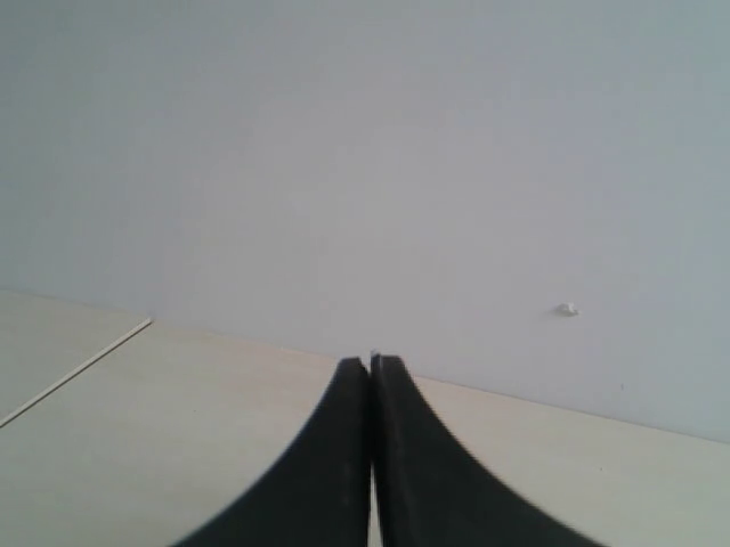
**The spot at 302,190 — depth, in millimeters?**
Approximately 684 mm

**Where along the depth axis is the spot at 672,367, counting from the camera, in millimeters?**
Approximately 665 mm

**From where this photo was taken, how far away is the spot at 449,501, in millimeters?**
Approximately 67 mm

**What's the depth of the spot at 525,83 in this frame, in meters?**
Approximately 0.597 m

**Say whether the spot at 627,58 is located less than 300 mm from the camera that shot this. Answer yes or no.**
No

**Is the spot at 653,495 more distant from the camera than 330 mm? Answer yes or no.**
Yes

